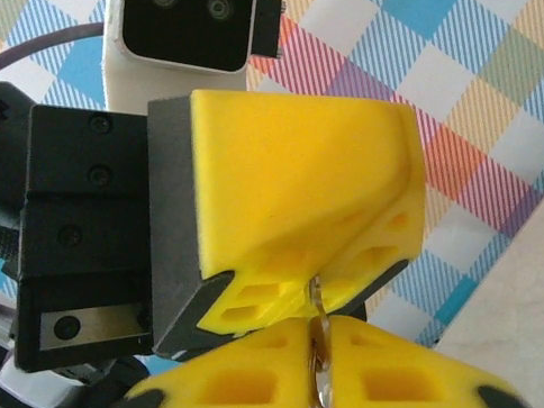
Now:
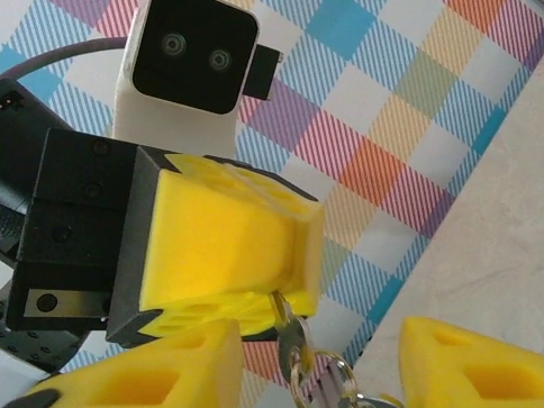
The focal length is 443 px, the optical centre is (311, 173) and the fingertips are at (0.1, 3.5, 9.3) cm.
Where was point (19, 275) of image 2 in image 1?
[25, 299]
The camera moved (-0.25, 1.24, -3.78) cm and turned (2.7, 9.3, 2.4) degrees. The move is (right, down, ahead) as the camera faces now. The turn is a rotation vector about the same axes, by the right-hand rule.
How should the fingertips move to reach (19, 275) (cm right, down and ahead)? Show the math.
Match in image 1: (25, 299)
Lens distortion: small
Corrected for the turn = (25, 299) rotated by (-2.7, -9.3, -2.4) degrees = (-89, 356)
Disparity in x = -89 − 19 = -108 px
Pixels from centre = -89 − 311 = -400 px
Depth = (focal length × move right − pixels from centre × move ahead) / disparity = (443 × (-0.25) − (-400) × (-3.78)) / (-108) = (-110.75 − 1512) / (-108) = -1622.75 / (-108) = 15.0 cm
Right of the camera = (x − centre x) × depth / focal length = (19 − 311) × 15.0 / 443 = -9.9 cm
Down from the camera = (y − centre y) × depth / focal length = (275 − 173) × 15.0 / 443 = 3.5 cm
From the fingertips = (right, down, depth) − fingertips = (-9.9, 3.5, 15.0) − (0.1, 3.5, 9.3) = (-10.0, 0.0, 5.7) cm
If I closed now, would that point be between the fingertips? no
